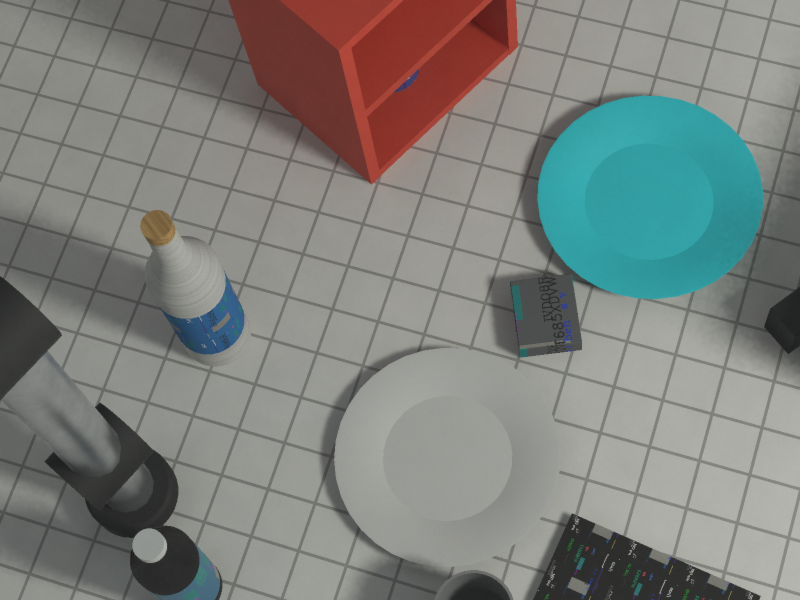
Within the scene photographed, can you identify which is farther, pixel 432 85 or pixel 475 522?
pixel 432 85

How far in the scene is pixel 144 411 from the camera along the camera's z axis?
1.807m

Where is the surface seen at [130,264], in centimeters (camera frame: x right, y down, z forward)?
(-30.5, -4.0, 187.3)

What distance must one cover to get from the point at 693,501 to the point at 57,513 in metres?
0.675

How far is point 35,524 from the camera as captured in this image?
5.813ft

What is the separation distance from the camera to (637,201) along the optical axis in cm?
184.1

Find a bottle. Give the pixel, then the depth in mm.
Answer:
(194,293), 1638 mm

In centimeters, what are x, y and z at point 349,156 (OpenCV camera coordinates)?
(-5.7, -16.2, 186.4)

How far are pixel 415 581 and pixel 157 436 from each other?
1.064ft

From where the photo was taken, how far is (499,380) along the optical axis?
177.1 cm

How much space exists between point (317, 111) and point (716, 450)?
1.859 ft

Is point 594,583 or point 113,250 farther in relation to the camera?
point 113,250

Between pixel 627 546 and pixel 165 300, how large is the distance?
20.99 inches

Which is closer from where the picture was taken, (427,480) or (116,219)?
(427,480)

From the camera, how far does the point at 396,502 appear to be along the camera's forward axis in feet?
5.709

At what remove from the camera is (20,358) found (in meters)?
1.267

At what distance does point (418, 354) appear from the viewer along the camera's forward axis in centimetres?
178.7

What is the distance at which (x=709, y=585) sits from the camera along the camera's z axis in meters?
1.676
